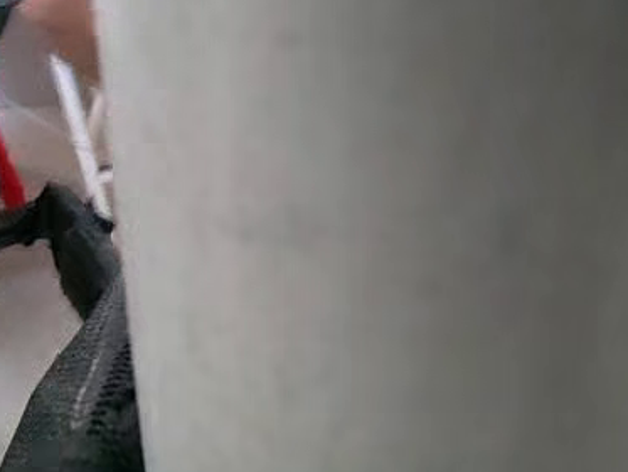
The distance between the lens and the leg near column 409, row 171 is 4.8 centimeters.
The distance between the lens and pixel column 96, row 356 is 7.1 centimeters.
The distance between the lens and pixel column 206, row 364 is 6.1 centimeters.
